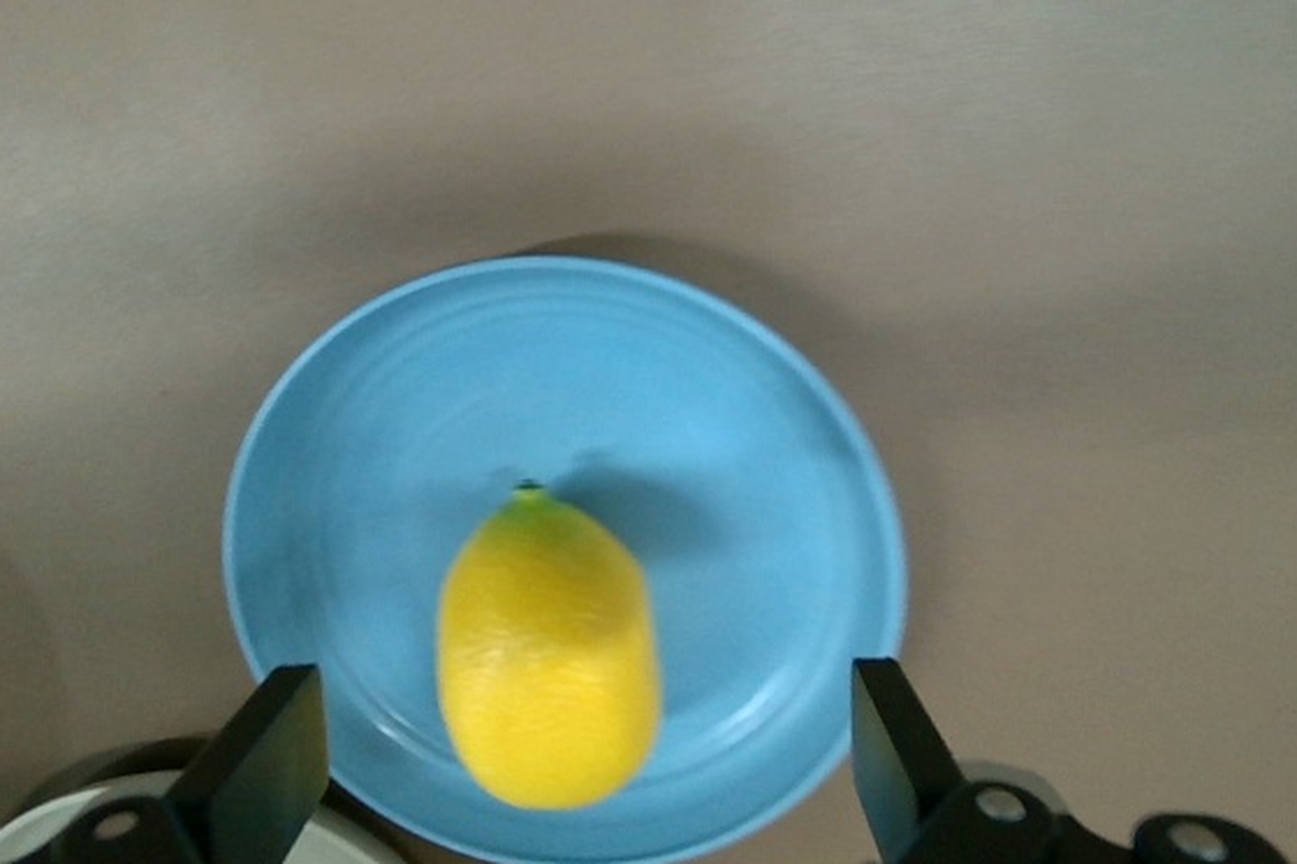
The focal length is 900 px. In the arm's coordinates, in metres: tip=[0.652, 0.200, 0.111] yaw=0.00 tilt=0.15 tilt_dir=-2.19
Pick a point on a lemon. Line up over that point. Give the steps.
Lemon: pixel (547, 661)
Going straight down, the gripper lands at: (641, 459)
Offset right in the picture ≈ -0.018 m
Offset up in the picture ≈ -0.031 m
Picture right, in the arm's axes = (cos(yaw), sin(yaw)) = (cos(0.00), sin(0.00)) = (1.000, 0.000)
Picture up, in the arm's axes = (-sin(yaw), cos(yaw)) = (0.000, 1.000)
Move = offset right * picture right + offset up * picture up = -0.018 * (1.000, 0.000) + (-0.031) * (0.000, 1.000) = (-0.018, -0.031) m
Target = tip + move = (0.652, 0.200) + (-0.018, -0.031) = (0.634, 0.169) m
Distance to move = sqrt((-0.018)^2 + (-0.031)^2) = 0.036 m
Lined up to begin with (within 0.02 m)? 0.036 >= 0.02, so no
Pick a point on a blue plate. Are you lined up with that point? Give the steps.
Blue plate: pixel (610, 383)
Going straight down, the gripper lands at: (641, 459)
Offset right in the picture ≈ -0.009 m
Offset up in the picture ≈ 0.024 m
Picture right, in the arm's axes = (cos(yaw), sin(yaw)) = (cos(0.00), sin(0.00)) = (1.000, 0.000)
Picture up, in the arm's axes = (-sin(yaw), cos(yaw)) = (0.000, 1.000)
Move = offset right * picture right + offset up * picture up = -0.009 * (1.000, 0.000) + 0.024 * (0.000, 1.000) = (-0.009, 0.024) m
Target = tip + move = (0.652, 0.200) + (-0.009, 0.024) = (0.643, 0.224) m
Distance to move = sqrt((-0.009)^2 + 0.024^2) = 0.026 m
Lined up (within 0.02 m)? 0.026 >= 0.02, so no
